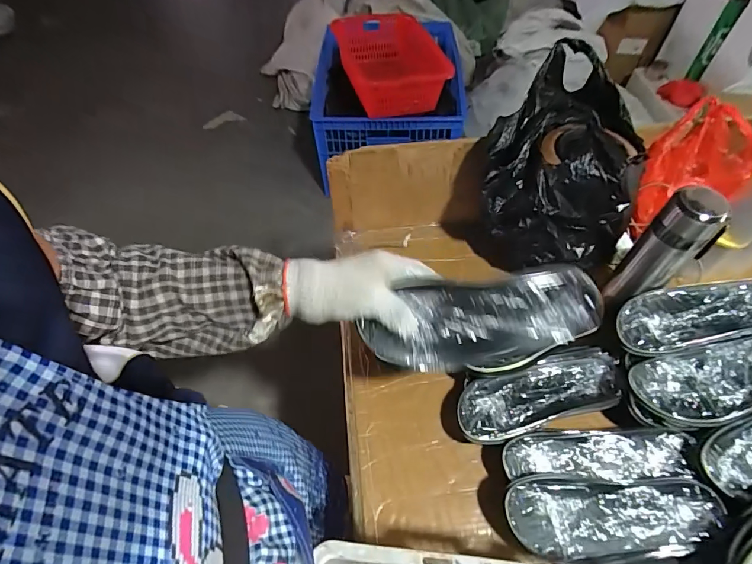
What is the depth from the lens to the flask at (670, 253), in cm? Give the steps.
Edges: (714, 190), (612, 313)
Physical size across the view: about 22.9 cm
Apparent size = sqrt((714 - 612)^2 + (313 - 190)^2) = 160 px
Focal length: about 410 px
Depth = focal length * physical size / apparent size = 410 * 22.9 / 160 = 58.7 cm
